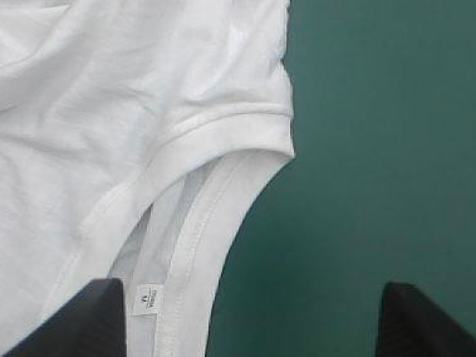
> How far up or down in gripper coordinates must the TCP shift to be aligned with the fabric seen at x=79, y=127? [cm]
The gripper should go 2.5 cm down.
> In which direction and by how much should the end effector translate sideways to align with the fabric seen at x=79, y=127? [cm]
Estimate: 8.8 cm to the left.
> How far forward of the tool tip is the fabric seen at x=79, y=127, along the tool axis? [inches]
I'd say 8.1 in.
